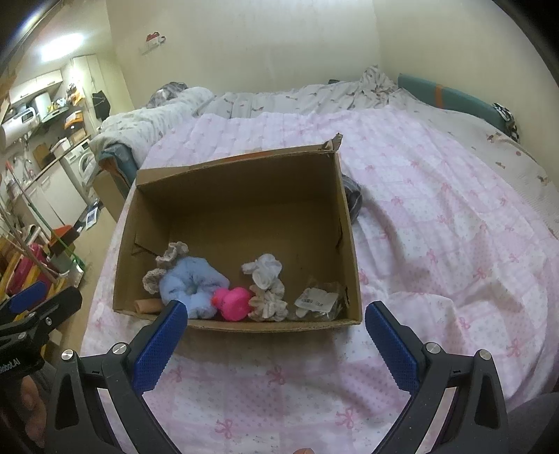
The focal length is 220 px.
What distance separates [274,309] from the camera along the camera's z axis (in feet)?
0.818

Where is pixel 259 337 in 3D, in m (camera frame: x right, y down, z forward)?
(-0.022, 0.112, 0.234)

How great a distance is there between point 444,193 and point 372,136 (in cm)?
35.2

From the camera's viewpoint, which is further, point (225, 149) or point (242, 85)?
point (242, 85)

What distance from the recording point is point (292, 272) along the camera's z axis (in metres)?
0.283

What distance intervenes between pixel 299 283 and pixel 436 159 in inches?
20.07

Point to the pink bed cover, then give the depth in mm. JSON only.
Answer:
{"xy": [436, 217], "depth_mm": 299}

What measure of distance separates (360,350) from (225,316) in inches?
6.25

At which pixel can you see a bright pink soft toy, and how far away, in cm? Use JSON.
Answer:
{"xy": [234, 304], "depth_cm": 24.1}

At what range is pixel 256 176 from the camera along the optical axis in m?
0.262

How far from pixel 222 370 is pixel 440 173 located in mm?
534

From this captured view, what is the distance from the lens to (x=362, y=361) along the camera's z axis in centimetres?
18.9

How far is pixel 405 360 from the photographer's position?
2.39 inches

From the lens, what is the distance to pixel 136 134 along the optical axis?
1.671 ft

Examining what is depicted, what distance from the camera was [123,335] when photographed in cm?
25.3

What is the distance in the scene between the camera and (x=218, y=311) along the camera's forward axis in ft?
0.837

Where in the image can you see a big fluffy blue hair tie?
(194, 285)

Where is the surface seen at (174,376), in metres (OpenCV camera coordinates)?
(-0.132, 0.172, 0.213)

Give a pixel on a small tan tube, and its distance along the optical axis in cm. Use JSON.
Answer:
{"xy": [148, 306], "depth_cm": 24.5}

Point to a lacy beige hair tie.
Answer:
(164, 265)

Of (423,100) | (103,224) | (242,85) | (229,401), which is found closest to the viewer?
(229,401)

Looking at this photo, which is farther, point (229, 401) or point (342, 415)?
point (229, 401)

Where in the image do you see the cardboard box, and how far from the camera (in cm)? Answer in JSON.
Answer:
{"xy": [241, 189], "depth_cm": 28.8}
